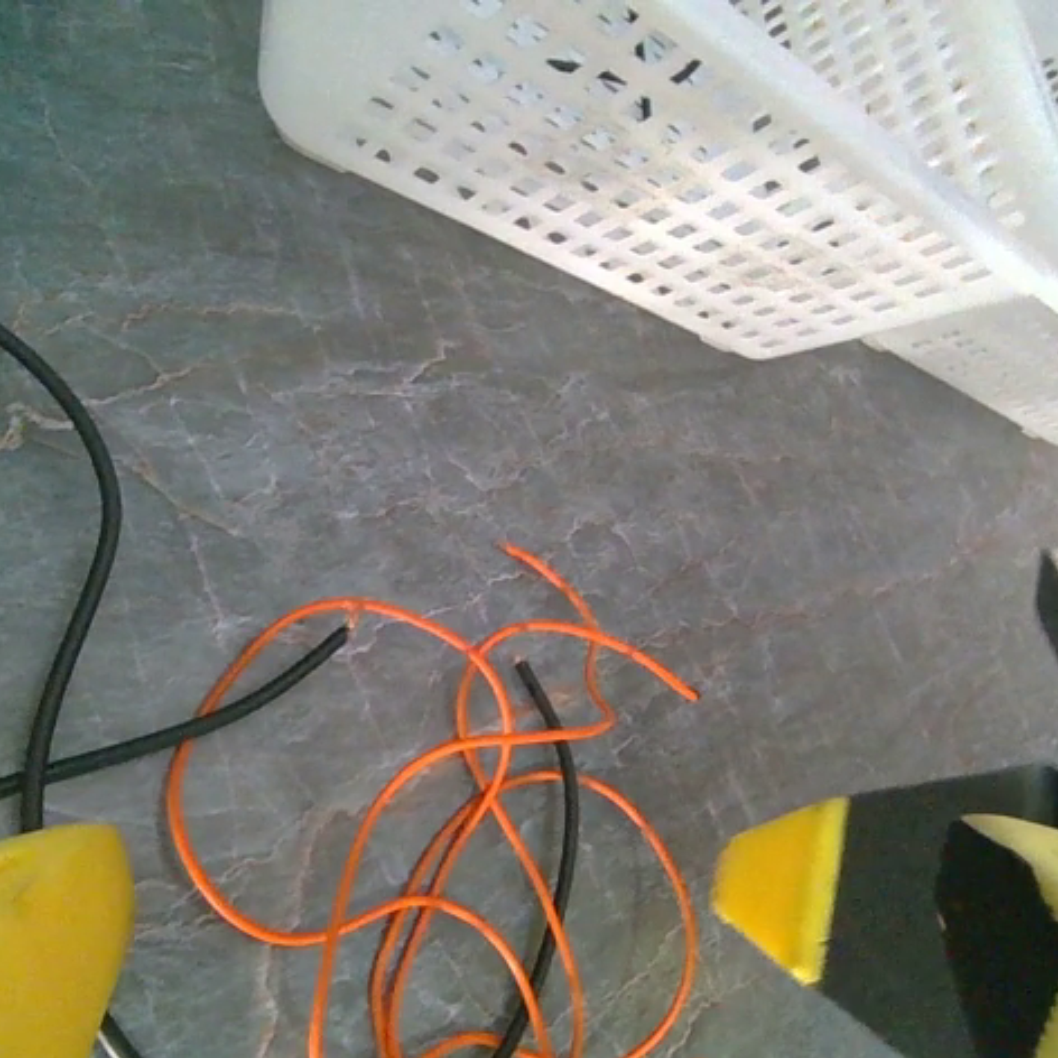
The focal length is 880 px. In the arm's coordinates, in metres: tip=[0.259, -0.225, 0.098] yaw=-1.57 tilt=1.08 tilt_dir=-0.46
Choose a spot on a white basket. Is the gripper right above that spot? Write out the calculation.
White basket: at (794, 173)
Where the gripper would land: (221, 909)
Error right in the picture: about 0.075 m
Error up in the picture: about 0.154 m
Picture right, in the arm's axes = (cos(yaw), sin(yaw)) = (cos(-1.57), sin(-1.57)) = (0.001, -1.000)
Picture up, in the arm's axes = (-sin(yaw), cos(yaw)) = (1.000, 0.001)
Move = error right * picture right + error up * picture up = 0.075 * (0.001, -1.000) + 0.154 * (1.000, 0.001) = (0.154, -0.075) m
New position = tip + move = (0.259, -0.225) + (0.154, -0.075) = (0.413, -0.300) m
Length of the move = sqrt(0.154^2 + (-0.075)^2) = 0.171 m
Lined up (within 0.02 m)? 0.171 >= 0.02, so no
